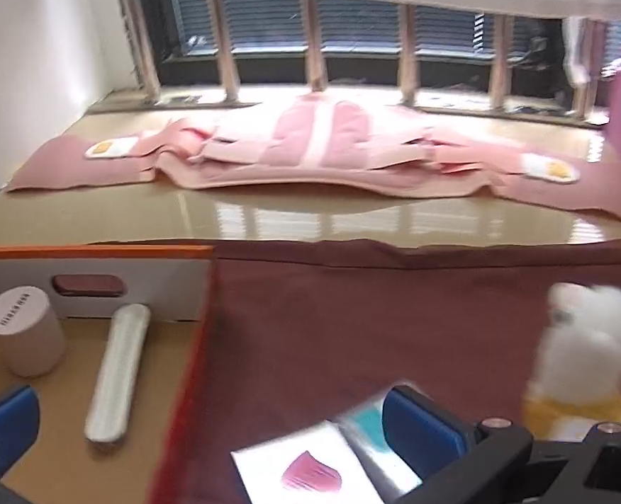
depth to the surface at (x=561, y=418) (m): 0.281
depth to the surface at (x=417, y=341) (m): 0.389
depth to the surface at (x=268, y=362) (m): 0.377
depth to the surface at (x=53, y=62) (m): 0.719
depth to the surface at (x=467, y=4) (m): 0.577
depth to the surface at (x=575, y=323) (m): 0.264
